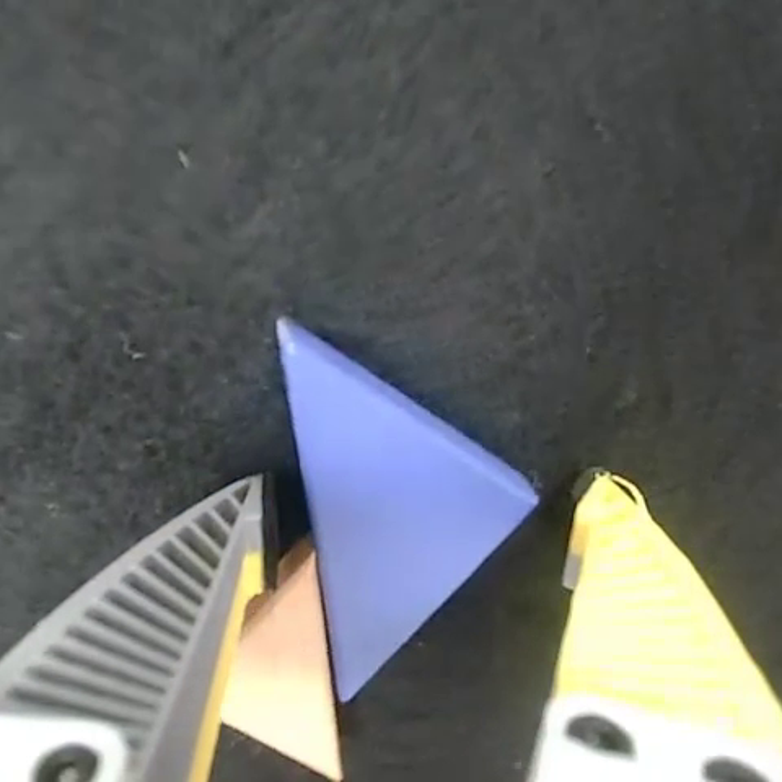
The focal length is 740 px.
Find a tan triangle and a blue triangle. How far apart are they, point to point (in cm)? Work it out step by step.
Tan triangle: at (281, 683), depth ~ 11.5 cm
Blue triangle: at (411, 504), depth ~ 10.4 cm
Difference across the image ~ 3.5 cm
Depth difference = 11.5 - 10.4 = 1.1 cm
Distance = sqrt(difference across the image**2 + depth difference**2) = sqrt(3.5**2 + 1.1**2) = 3.7 cm
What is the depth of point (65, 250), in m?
0.095
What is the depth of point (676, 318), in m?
0.106
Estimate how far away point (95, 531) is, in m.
0.112
